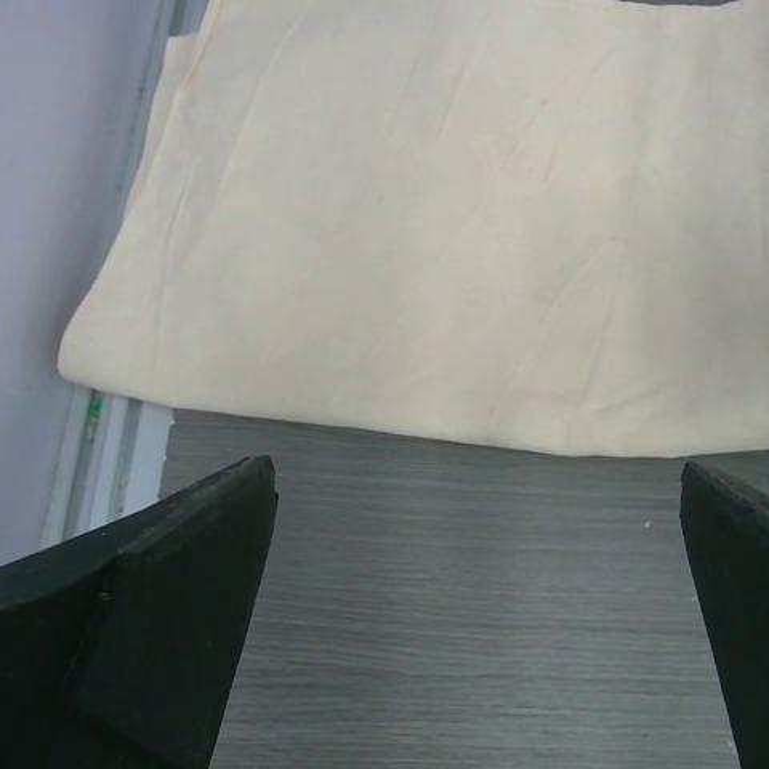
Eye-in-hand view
**how much left or right till im lined up with the cloth at 499,231**
Right 0.010 m.

**Would the gripper still be short of the cloth at 499,231 after advancing 0.6 m in the direction it points?**
No.

